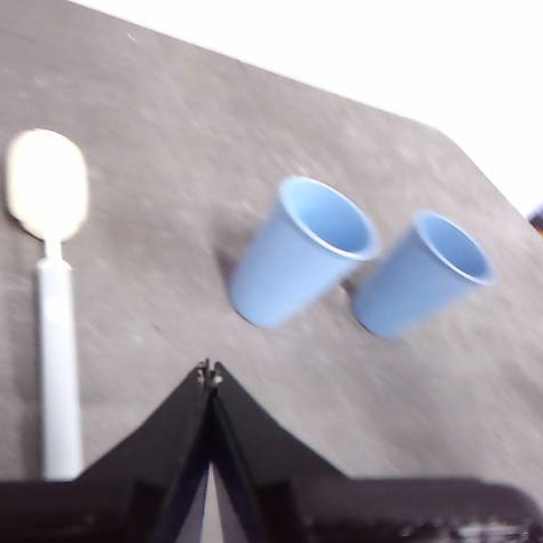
### Does the cup brush located at column 54, row 311 appear on the right-hand side relative to the gripper?
No.

### Ignoring left-right and up-down, how far ahead of the fingers along the gripper's axis is the cup brush located at column 54, row 311? Answer in mm. No need to be exact.
192 millimetres.

